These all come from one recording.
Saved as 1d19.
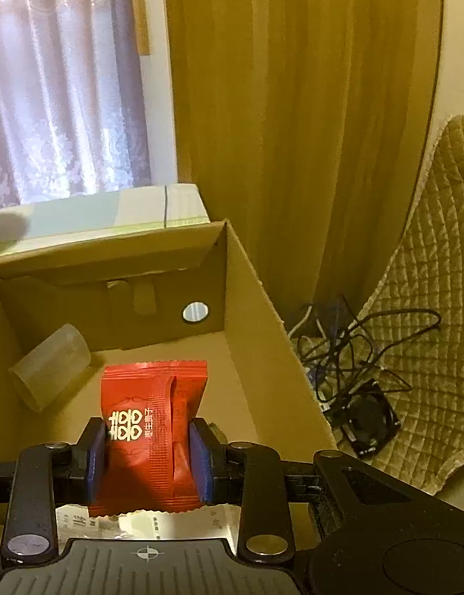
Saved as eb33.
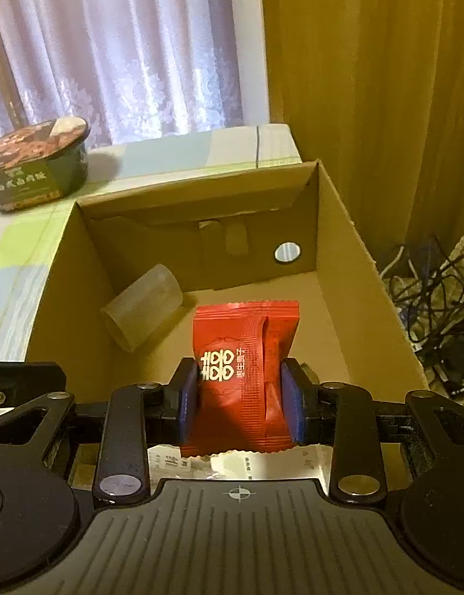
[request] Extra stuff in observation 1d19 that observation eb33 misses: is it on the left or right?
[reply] right
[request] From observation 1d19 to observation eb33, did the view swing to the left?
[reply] yes
